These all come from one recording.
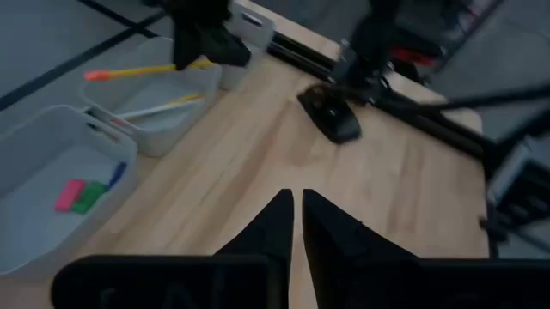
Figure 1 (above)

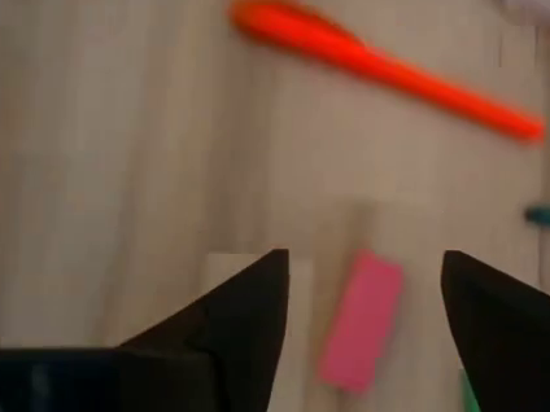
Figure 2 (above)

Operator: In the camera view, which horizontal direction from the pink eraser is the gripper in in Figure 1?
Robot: right
